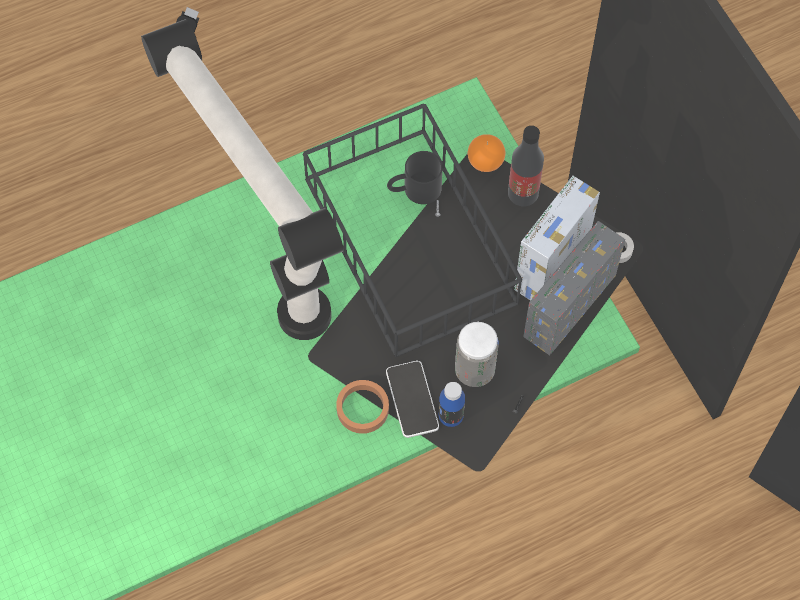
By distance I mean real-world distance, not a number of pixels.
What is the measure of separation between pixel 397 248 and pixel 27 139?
4.262 feet

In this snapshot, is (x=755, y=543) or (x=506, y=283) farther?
(x=755, y=543)

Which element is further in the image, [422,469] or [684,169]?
[422,469]

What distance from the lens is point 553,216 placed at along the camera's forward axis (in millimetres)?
3136

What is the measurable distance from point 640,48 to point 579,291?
1.882 ft

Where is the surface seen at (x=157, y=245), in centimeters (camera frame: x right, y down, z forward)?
(-46.4, -10.4, 333.9)

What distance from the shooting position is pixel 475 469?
124.04 inches

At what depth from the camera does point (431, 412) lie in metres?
3.188

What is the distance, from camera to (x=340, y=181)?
3.398m

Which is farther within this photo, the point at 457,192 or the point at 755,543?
the point at 755,543

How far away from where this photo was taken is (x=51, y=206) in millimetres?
4153

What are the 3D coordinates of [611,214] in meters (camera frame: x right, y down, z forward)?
(0.483, -0.195, 3.985)

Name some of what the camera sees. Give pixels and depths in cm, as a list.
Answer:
- mug (420, 178): 339.7 cm

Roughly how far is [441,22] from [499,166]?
108.7cm

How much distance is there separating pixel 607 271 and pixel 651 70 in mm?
451

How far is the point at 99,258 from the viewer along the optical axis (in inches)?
130.99

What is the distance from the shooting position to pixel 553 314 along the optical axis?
3.110 metres

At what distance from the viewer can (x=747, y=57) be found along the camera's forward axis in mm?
3001
